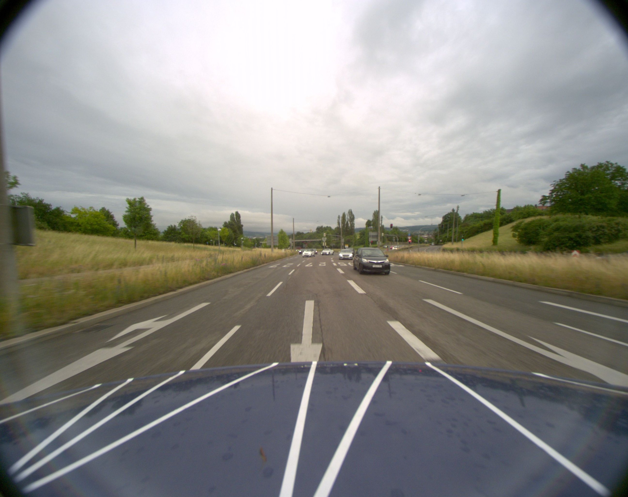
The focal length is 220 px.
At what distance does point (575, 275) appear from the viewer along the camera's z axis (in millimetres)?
7730

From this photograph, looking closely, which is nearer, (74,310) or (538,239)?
(74,310)

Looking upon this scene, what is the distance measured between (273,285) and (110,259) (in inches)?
476

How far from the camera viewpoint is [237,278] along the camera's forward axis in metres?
12.9

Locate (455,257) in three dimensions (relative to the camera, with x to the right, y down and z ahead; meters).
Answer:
(9.15, 0.39, 14.39)

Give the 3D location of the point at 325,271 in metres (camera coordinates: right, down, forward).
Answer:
(0.66, 1.38, 14.98)

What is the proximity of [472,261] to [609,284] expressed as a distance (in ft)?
21.1

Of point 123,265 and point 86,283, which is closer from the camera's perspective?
point 86,283

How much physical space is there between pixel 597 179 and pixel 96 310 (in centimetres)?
6323

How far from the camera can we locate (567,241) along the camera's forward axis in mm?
26619

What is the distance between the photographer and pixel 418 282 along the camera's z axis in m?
10.1

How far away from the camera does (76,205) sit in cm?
5197

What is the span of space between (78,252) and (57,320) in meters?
16.4

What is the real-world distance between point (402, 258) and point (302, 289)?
52.6ft

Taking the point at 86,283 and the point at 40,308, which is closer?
the point at 40,308

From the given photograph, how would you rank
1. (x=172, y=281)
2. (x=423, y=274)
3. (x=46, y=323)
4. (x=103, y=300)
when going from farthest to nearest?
1. (x=423, y=274)
2. (x=172, y=281)
3. (x=103, y=300)
4. (x=46, y=323)

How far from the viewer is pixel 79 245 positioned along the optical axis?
1721 cm

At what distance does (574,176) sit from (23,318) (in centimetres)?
6461

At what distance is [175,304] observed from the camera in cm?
708

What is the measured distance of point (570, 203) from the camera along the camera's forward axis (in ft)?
131

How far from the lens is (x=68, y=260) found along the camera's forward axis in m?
12.5

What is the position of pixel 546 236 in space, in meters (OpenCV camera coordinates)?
(36.22, -2.19, 34.50)

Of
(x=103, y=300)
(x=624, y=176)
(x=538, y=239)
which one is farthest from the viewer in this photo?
(x=624, y=176)
